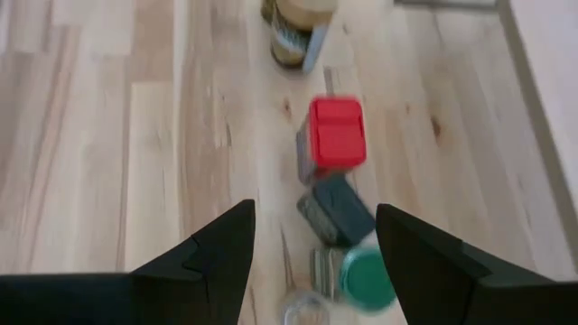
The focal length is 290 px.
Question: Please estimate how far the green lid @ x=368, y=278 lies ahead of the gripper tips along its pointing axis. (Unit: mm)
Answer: ~65 millimetres

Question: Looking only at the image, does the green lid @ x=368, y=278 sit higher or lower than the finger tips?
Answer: lower

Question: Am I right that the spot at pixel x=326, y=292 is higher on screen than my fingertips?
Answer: no

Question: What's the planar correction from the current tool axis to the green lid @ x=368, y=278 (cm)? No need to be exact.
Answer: right by 4 centimetres, down by 9 centimetres

